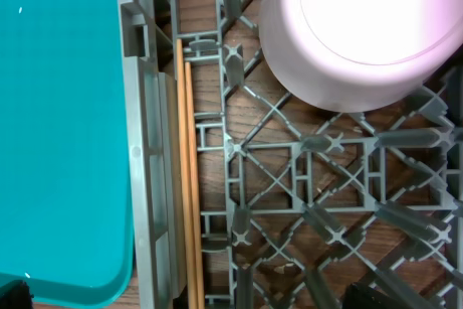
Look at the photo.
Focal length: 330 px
Input: Which direction and how far sideways to align the fingertips with the white bowl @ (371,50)? Roughly is fine. Spell it out.
Output: Right by four inches
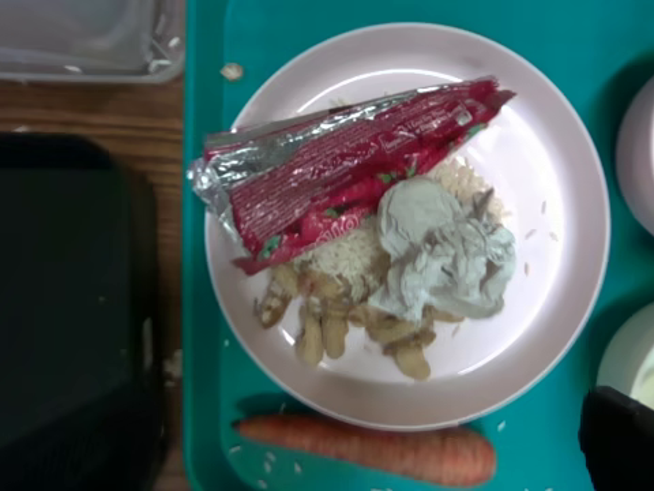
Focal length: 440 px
Input: Which direction and how far sideways to align the fingertips with the white plate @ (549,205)? Roughly is fine. Spell it out.
Output: Right by four inches
